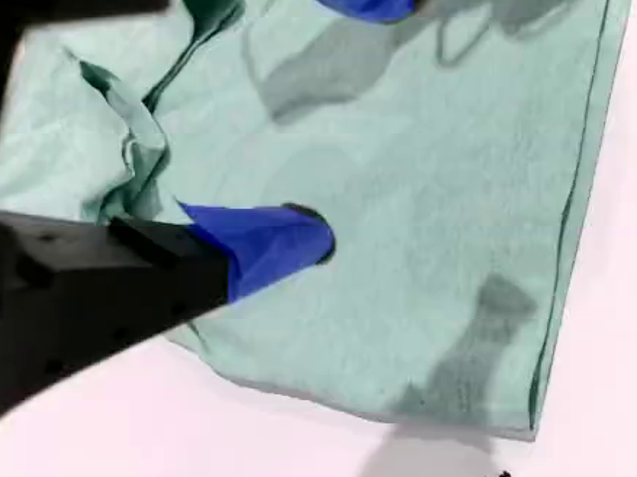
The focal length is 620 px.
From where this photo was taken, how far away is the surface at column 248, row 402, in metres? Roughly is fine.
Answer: About 0.21 metres.
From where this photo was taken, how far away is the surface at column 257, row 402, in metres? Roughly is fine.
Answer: About 0.21 metres.
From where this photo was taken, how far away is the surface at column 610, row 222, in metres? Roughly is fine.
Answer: About 0.16 metres.
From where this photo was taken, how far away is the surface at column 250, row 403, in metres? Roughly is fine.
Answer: About 0.21 metres.
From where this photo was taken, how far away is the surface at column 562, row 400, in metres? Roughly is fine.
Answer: About 0.15 metres.
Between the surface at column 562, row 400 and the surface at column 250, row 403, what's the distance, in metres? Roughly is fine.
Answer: roughly 0.11 metres
